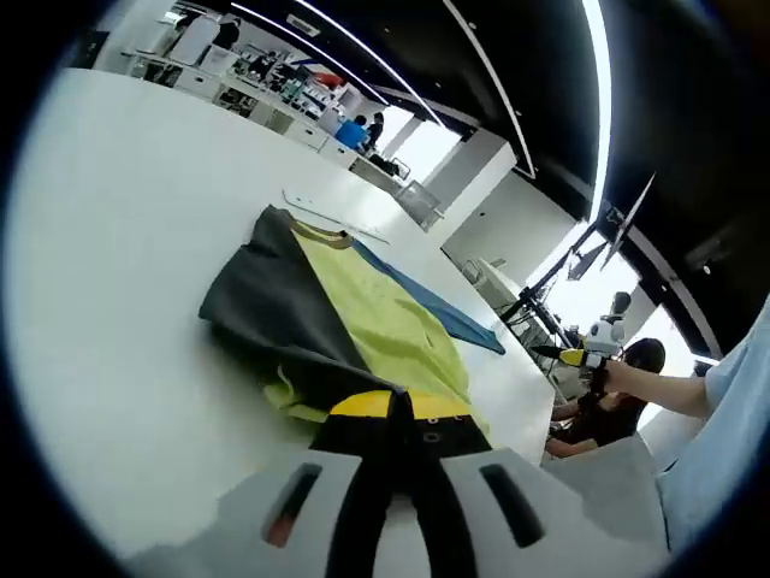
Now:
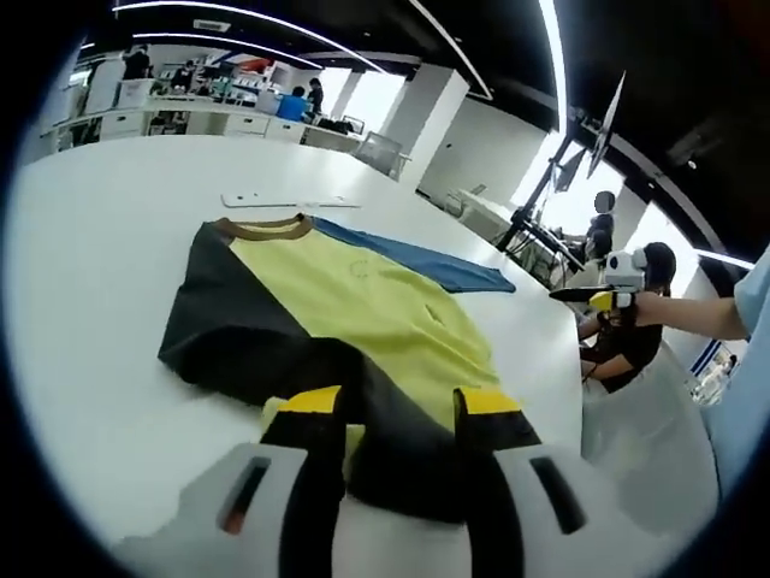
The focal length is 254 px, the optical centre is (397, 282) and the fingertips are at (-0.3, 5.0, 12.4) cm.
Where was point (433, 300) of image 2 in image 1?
[433, 332]
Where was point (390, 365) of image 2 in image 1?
[386, 363]
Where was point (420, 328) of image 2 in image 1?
[416, 344]
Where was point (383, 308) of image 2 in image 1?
[390, 322]
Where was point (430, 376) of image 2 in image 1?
[416, 380]
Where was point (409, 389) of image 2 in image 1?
[397, 383]
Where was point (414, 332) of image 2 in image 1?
[410, 345]
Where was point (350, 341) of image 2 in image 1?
[360, 336]
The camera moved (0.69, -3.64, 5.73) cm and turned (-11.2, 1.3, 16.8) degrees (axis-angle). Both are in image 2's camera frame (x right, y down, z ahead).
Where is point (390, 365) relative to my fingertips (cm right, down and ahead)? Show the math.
In image 1: (386, 363)
Lens distortion: small
Without the rotation = (386, 363) rotated by (11.2, -1.3, -16.8) degrees = (397, 312)
Parallax in y = 312 - 365 = -53 px
Pixels from centre = 312 - 282 = 30 px
Depth = (focal length * move down - pixels from centre * move ahead) / parallax = (254 * (-3.64) - 30 * 5.73) / (-53) = (-924.56 - 171.9) / (-53) = -1096.46 / (-53) = 20.7 cm
Right of the camera ~ -0.6 cm
Down from the camera ~ 7.1 cm
Offset = (right, down, depth) - fingertips = (-0.6, 7.1, 20.7) - (-0.3, 5.0, 12.4) = (-0.3, 2.1, 8.3) cm
Between the fingers? no
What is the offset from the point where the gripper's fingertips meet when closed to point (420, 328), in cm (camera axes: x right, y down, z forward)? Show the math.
In image 1: (416, 344)
Lens distortion: small
Without the rotation = (416, 344) rotated by (11.2, -1.3, -16.8) degrees = (419, 287)
Parallax in y = 287 - 328 = -41 px
Pixels from centre = 287 - 282 = 5 px
Depth = (focal length * move down - pixels from centre * move ahead) / parallax = (254 * (-3.64) - 5 * 5.73) / (-41) = (-924.56 - 28.65) / (-41) = -953.21 / (-41) = 23.2 cm
Right of the camera = (x - centre x) * depth / focal length = (420 - 397) * 23.2 / 254 = 2.1 cm
Down from the camera = (y - centre y) * depth / focal length = (328 - 282) * 23.2 / 254 = 4.2 cm
Offset = (right, down, depth) - fingertips = (2.1, 4.2, 23.2) - (-0.3, 5.0, 12.4) = (2.4, -0.8, 10.8) cm
Between the fingers? no
